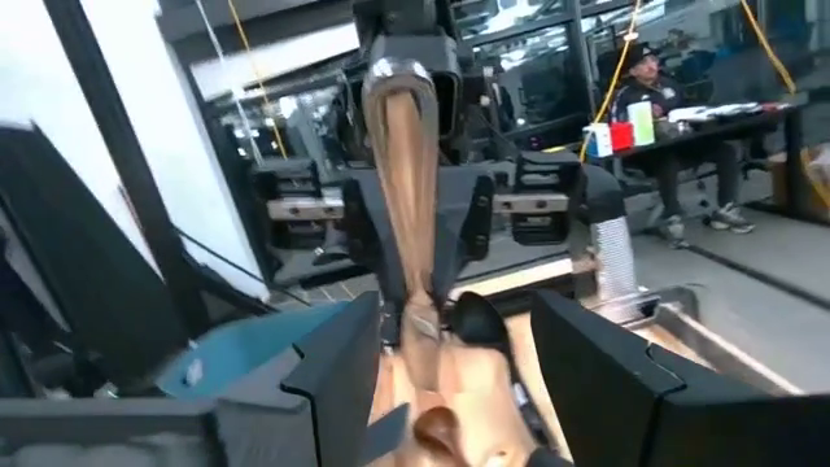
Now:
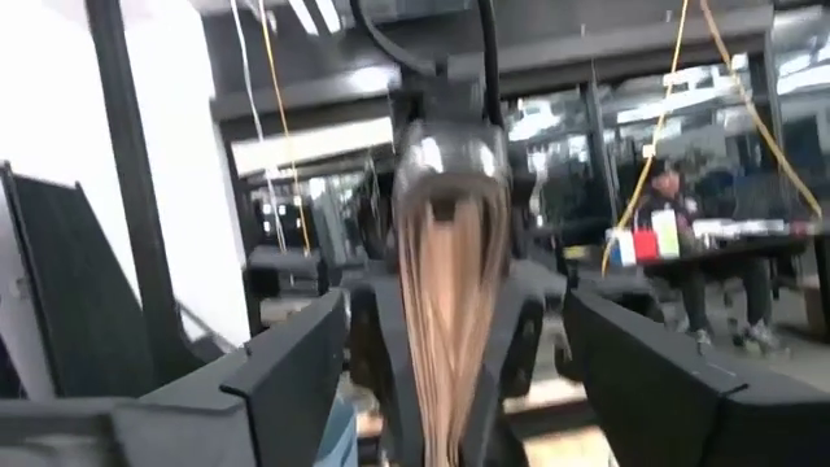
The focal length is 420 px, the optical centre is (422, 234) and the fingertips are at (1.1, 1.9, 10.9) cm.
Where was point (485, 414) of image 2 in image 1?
[449, 258]
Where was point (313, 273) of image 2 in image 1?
[306, 173]
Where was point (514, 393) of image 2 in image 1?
[476, 256]
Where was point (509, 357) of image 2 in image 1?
[467, 221]
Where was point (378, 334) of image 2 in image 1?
[365, 214]
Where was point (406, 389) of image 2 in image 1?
[390, 249]
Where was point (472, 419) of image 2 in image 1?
[438, 259]
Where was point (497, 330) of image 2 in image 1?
[456, 200]
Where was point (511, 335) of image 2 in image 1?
[468, 204]
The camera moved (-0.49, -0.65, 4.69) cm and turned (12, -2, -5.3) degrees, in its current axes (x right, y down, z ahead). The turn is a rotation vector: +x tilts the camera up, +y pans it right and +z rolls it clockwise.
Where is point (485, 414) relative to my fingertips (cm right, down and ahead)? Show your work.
Same point in image 1: (449, 258)
Lens distortion: small
Corrected for the turn = (449, 258) rotated by (-12, 2, 5.3) degrees = (458, 352)
Disparity in y = 352 − 414 = -62 px
Pixels from centre = 352 − 234 = 118 px
Depth = (focal length × move down − pixels from centre × move ahead) ÷ disparity = (420 × (-0.65) − 118 × 4.69) ÷ (-62) = (-273 − 553.42) ÷ (-62) = -826.42 ÷ (-62) = 13.3 cm
Right of the camera = (x − centre x) × depth ÷ focal length = (485 − 422) × 13.3 ÷ 420 = 2.0 cm
Down from the camera = (y − centre y) × depth ÷ focal length = (414 − 234) × 13.3 ÷ 420 = 5.7 cm
From the fingertips = (right, down, depth) − fingertips = (2.0, 5.7, 13.3) − (1.1, 1.9, 10.9) = (0.9, 3.8, 2.4) cm
Would the fingertips close on that exact spot? no
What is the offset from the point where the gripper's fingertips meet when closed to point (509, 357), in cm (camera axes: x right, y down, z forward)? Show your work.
Same point in image 1: (467, 221)
Lens distortion: small
Corrected for the turn = (467, 221) rotated by (-12, 2, 5.3) degrees = (480, 315)
Disparity in y = 315 − 357 = -42 px
Pixels from centre = 315 − 234 = 81 px
Depth = (focal length × move down − pixels from centre × move ahead) ÷ disparity = (420 × (-0.65) − 81 × 4.69) ÷ (-42) = (-273 − 379.89) ÷ (-42) = -652.89 ÷ (-42) = 15.5 cm
Right of the camera = (x − centre x) × depth ÷ focal length = (509 − 422) × 15.5 ÷ 420 = 3.2 cm
Down from the camera = (y − centre y) × depth ÷ focal length = (357 − 234) × 15.5 ÷ 420 = 4.5 cm
From the fingertips = (right, down, depth) − fingertips = (3.2, 4.5, 15.5) − (1.1, 1.9, 10.9) = (2.1, 2.6, 4.6) cm
Would the fingertips close on that exact spot? no
